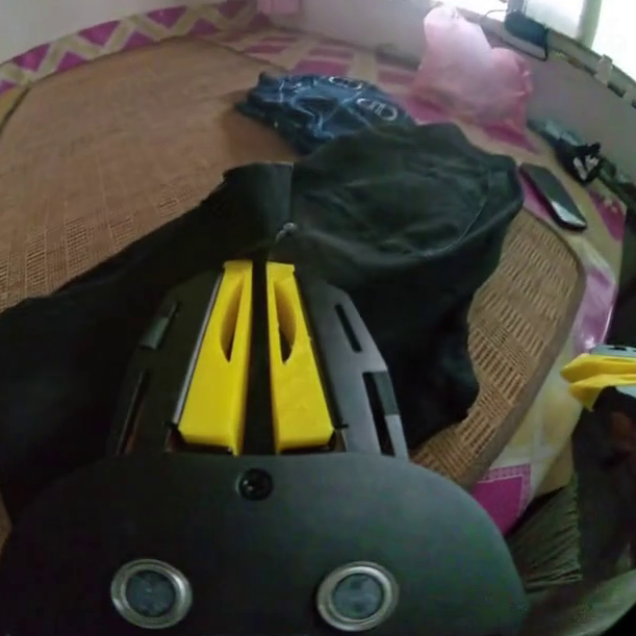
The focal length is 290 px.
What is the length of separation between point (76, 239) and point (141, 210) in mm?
99

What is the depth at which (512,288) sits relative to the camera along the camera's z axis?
1.201 feet

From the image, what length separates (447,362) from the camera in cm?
27.1

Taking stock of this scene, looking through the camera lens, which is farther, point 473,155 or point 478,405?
point 473,155

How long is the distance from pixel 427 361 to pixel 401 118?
497 mm

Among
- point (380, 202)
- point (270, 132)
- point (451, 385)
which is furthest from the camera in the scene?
point (270, 132)

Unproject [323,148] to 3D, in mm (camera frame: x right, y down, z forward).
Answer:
(15, -253, 398)

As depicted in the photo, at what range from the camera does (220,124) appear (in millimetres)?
479

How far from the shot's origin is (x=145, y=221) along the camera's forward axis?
324 mm

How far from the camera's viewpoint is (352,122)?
0.472 metres

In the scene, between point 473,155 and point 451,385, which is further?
point 473,155

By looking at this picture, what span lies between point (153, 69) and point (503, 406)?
127.9cm

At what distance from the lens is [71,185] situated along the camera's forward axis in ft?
1.100

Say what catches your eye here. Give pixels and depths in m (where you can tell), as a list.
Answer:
- woven mat [104,168]: 0.367 m
- pink plastic bag [468,64]: 0.708 m
- dark blue garment [318,105]: 0.483 m
- black jeans [396,220]

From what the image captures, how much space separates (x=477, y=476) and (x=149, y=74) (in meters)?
1.242

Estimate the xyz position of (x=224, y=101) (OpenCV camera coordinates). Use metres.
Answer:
(-0.209, -0.507, 0.546)

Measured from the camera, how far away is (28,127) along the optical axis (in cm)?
41.1

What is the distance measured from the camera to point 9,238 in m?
0.263
